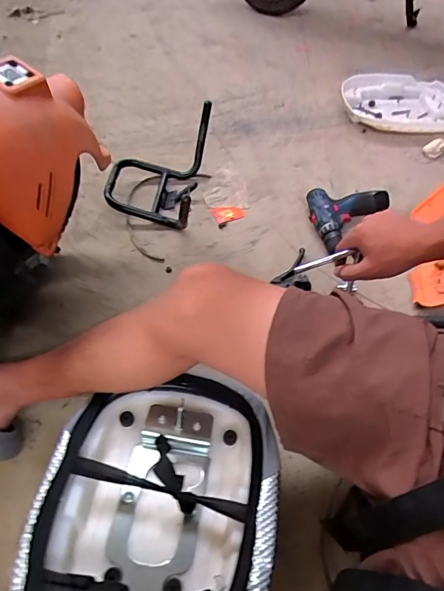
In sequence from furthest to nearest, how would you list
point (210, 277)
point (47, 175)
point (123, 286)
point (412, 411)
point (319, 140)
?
point (319, 140) > point (123, 286) > point (47, 175) > point (210, 277) > point (412, 411)

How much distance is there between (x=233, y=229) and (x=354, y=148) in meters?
0.505

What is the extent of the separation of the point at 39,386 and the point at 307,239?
0.622 metres

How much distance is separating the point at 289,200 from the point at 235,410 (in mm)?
613

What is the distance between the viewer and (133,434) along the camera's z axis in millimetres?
557

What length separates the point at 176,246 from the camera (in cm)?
93.2

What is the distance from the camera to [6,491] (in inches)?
24.17

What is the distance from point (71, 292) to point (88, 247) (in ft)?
0.422

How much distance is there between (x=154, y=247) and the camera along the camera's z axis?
92.9 cm

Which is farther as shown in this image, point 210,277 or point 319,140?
point 319,140

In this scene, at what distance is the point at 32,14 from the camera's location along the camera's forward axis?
1769 mm

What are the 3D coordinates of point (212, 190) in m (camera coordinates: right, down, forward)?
(-0.020, -0.255, 1.043)

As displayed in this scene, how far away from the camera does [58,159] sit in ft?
1.918

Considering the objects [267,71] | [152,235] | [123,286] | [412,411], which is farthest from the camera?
[267,71]

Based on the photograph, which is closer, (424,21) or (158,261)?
(158,261)

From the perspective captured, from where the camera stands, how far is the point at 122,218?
3.169 feet

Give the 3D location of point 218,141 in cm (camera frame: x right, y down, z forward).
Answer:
(-0.5, -42.8, 119.6)

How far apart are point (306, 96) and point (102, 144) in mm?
682

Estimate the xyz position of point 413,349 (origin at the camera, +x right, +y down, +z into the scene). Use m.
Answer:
(0.180, 0.051, 0.378)

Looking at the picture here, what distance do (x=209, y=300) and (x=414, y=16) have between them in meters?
1.909

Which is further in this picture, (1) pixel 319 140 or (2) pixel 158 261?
(1) pixel 319 140

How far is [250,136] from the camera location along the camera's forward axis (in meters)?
1.231

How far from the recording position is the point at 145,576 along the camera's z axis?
1.476ft
